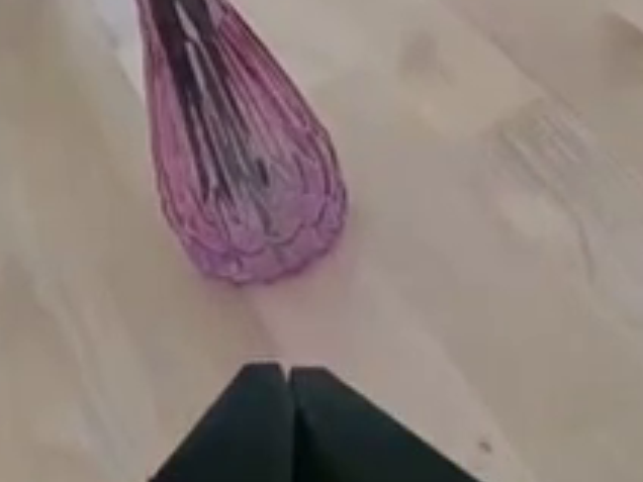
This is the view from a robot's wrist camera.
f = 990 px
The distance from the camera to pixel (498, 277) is 35.3 cm.
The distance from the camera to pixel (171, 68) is 31.2 cm.
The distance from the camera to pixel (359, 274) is 36.6 cm.
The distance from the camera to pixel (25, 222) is 42.6 cm.
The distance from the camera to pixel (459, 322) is 34.2 cm.
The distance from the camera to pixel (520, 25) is 43.8 cm.
